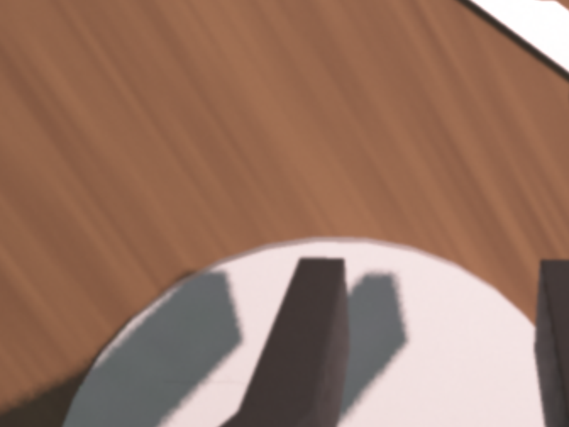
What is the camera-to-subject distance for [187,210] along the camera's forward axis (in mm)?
162

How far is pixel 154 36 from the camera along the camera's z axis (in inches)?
6.14

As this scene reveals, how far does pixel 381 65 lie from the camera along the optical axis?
6.16 inches

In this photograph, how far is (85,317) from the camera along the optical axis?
16.7cm

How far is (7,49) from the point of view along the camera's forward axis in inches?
6.17

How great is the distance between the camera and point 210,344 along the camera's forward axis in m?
0.163
